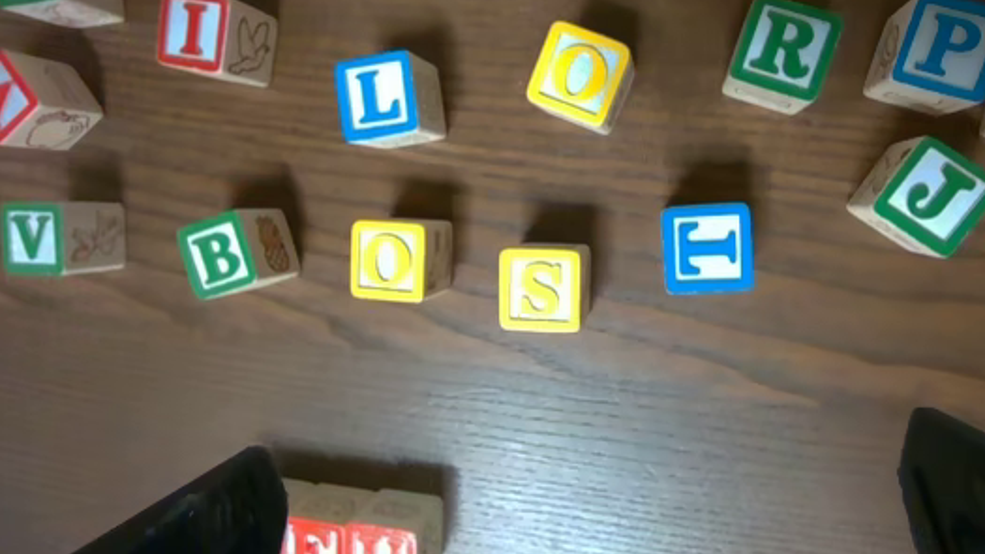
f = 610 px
The yellow cube located at (584, 72) measures 1.3 in across.
